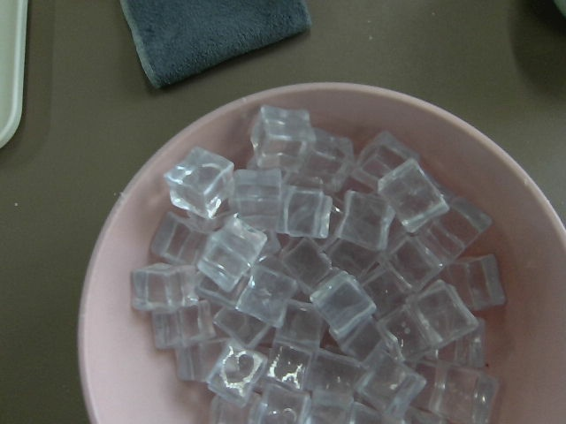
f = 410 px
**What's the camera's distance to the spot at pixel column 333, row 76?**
around 0.287 metres

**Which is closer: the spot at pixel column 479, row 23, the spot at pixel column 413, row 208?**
the spot at pixel column 413, row 208

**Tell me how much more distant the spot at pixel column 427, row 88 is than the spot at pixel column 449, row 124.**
around 0.106 metres

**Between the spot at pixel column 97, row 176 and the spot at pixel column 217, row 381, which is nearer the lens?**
the spot at pixel column 217, row 381

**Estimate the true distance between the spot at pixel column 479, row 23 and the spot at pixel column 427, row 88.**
around 0.061 metres

